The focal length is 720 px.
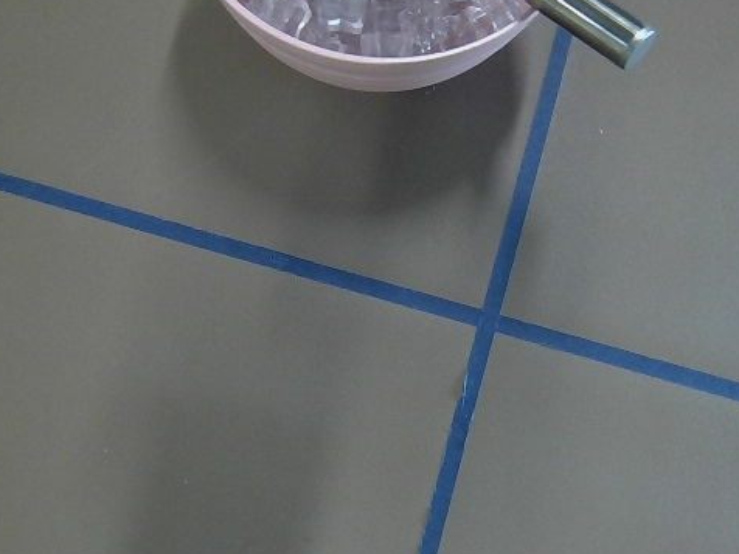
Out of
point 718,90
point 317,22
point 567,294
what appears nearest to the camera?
point 317,22

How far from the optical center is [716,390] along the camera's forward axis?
392 millimetres

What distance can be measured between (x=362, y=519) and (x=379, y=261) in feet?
0.455

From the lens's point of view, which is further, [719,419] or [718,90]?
[718,90]

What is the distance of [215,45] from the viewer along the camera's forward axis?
42.0 centimetres

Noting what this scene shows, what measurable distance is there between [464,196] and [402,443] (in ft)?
0.465

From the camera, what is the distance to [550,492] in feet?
1.243

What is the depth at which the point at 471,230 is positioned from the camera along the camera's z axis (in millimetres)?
405

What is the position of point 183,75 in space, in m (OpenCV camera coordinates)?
(-0.107, -0.117, 0.416)

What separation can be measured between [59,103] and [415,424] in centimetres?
27.1

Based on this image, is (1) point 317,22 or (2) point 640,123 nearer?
(1) point 317,22

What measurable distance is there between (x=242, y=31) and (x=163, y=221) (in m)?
0.121

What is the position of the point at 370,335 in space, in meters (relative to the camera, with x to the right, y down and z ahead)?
(0.000, 0.032, 0.391)

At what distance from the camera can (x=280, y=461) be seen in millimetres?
377

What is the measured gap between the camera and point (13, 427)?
37.5 centimetres

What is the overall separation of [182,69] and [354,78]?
12.8cm

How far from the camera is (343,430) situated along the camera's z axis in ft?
1.250

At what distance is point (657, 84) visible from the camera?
42.5cm

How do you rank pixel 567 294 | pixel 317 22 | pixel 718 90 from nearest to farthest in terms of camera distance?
pixel 317 22 → pixel 567 294 → pixel 718 90

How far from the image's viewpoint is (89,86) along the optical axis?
16.26 inches

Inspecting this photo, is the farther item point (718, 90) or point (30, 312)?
point (718, 90)

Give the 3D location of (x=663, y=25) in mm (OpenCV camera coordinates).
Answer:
(174, -148, 432)

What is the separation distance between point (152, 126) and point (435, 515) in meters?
0.267
